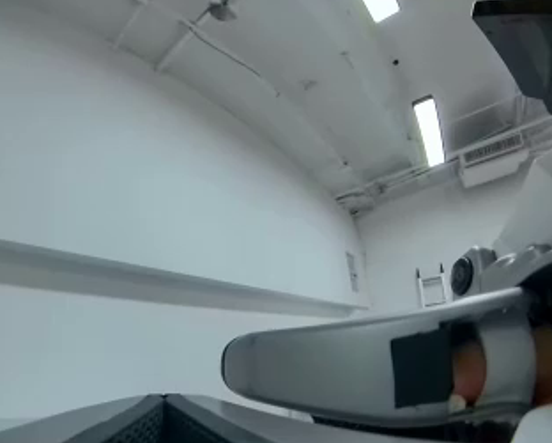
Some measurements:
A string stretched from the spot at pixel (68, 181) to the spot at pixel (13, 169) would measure 263 mm.
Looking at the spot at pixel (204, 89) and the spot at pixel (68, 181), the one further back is the spot at pixel (204, 89).
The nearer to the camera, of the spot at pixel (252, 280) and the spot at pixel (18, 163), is the spot at pixel (18, 163).
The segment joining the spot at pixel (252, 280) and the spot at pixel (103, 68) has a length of 1800 mm.
